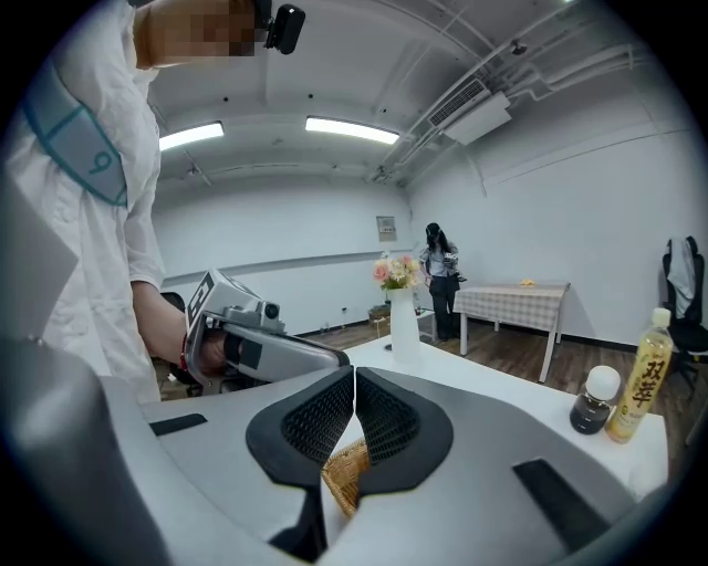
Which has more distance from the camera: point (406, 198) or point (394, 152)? point (406, 198)
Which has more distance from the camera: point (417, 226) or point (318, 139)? point (417, 226)
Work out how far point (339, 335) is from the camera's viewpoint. 2.67 meters
